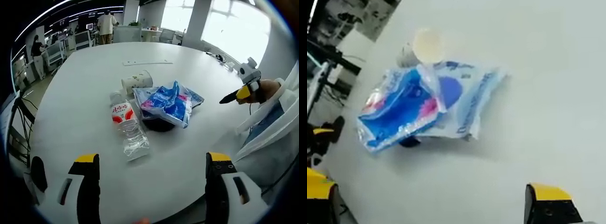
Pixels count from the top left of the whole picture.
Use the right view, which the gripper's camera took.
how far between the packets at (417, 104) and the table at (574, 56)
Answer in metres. around 0.209 metres
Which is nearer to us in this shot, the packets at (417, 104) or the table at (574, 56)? the table
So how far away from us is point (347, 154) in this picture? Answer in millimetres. around 428 millimetres
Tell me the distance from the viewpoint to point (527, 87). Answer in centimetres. around 20.4 centimetres
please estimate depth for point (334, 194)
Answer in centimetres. around 8.1 centimetres
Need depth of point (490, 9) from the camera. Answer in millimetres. around 303 millimetres
